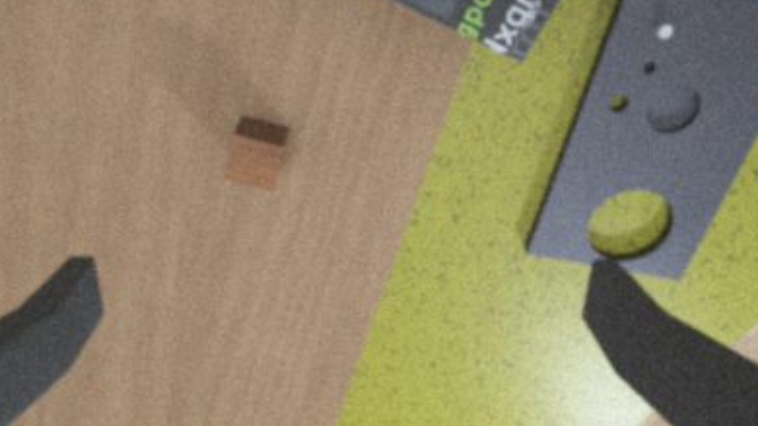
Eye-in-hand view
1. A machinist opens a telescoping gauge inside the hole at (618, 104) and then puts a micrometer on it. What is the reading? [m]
0.010 m
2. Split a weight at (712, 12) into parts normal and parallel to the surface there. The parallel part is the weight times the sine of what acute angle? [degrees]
0 degrees
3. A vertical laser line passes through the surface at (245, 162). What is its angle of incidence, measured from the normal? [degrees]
0 degrees
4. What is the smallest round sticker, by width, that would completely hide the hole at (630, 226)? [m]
0.050 m
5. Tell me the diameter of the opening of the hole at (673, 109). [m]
0.028 m
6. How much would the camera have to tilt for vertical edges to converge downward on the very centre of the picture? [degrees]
30 degrees
